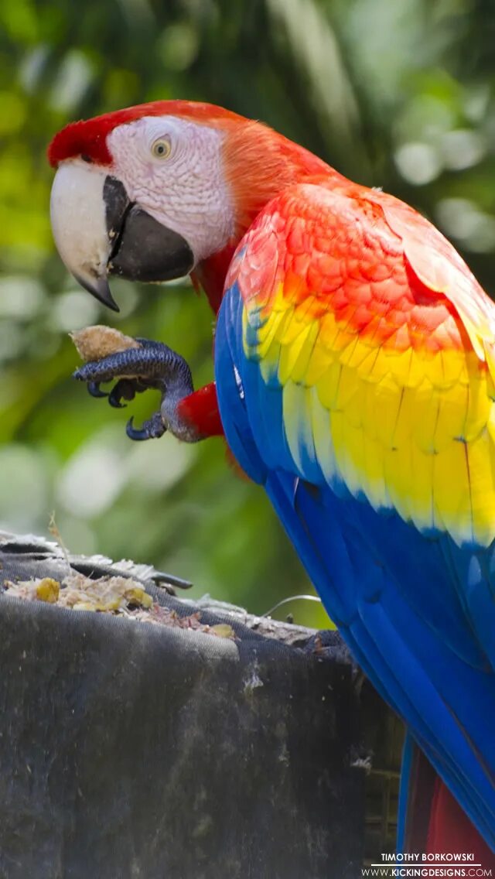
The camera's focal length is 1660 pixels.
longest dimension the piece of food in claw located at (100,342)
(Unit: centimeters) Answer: 2.9 centimeters.
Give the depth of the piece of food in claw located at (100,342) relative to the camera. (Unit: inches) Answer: 29.4 inches.
